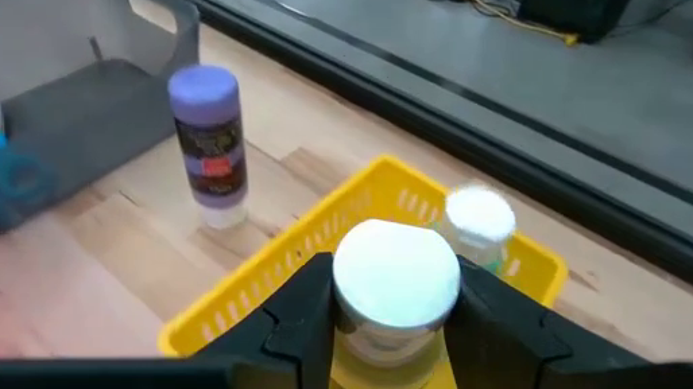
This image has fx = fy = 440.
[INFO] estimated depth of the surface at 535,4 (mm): 2502
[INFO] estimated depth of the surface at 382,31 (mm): 2341
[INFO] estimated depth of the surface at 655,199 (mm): 1618
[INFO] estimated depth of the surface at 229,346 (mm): 62
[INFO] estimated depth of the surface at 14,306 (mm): 231
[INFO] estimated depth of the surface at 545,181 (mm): 311
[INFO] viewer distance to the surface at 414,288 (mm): 88
